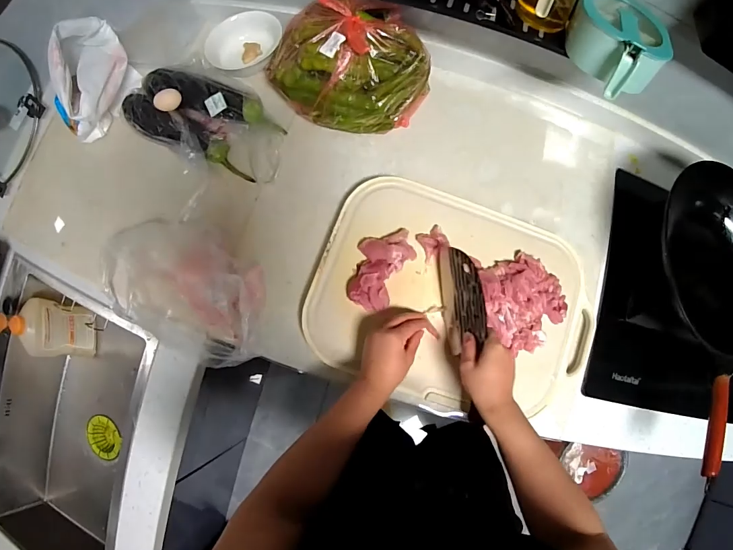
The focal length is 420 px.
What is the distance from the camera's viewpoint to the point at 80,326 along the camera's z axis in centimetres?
78.7

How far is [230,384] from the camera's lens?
58.81 inches

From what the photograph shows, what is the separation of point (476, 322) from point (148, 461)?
1.929 feet

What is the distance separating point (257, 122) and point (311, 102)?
0.336 feet

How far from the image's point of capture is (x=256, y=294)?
0.624 meters

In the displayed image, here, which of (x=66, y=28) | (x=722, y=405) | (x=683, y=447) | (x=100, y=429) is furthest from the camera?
(x=100, y=429)

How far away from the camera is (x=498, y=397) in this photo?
0.481m

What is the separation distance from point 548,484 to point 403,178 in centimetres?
49.7

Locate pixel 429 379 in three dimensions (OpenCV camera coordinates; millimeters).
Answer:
(92, 155, 597)

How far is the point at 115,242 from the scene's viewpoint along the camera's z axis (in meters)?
0.642

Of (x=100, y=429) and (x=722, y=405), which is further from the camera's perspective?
(x=100, y=429)

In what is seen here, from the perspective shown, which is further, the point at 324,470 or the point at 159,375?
the point at 159,375

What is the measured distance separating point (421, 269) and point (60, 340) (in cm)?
76.3

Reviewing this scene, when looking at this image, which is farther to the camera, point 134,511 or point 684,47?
point 134,511

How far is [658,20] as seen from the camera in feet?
1.271

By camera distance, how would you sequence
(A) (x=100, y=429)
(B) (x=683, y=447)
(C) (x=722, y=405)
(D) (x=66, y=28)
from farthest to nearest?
1. (A) (x=100, y=429)
2. (B) (x=683, y=447)
3. (D) (x=66, y=28)
4. (C) (x=722, y=405)

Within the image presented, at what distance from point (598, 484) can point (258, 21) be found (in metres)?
1.598

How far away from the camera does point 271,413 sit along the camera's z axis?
1.377 meters

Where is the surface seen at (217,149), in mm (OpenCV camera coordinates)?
(-255, -211, 653)

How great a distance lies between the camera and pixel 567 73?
59.7 centimetres

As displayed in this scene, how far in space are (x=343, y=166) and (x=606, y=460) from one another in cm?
122.4

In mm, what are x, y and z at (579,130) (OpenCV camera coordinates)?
(412, -275, 691)

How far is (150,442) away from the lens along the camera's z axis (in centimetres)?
60.2
